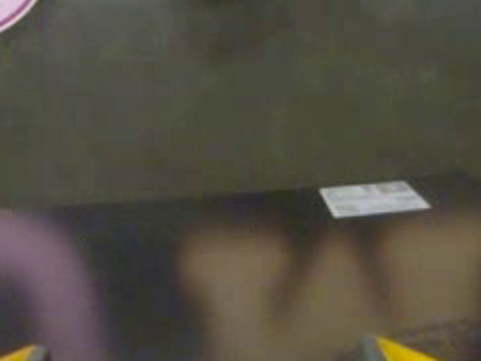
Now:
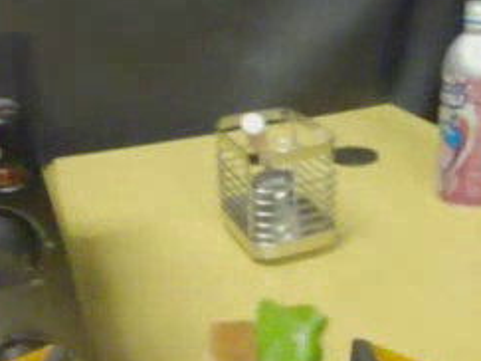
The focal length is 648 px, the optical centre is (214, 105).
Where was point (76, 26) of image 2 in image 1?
[413, 133]
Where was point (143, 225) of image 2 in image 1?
out of view
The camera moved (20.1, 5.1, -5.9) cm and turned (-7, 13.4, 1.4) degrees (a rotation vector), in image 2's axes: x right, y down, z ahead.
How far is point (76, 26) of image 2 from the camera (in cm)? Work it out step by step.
Same point in image 1: (413, 133)
Lens distortion: too large to triangulate
Estimated depth ≈ 70.5 cm
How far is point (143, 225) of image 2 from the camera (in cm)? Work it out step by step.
Same point in image 1: out of view, so can't triangulate
Estimated depth ≈ 54.3 cm
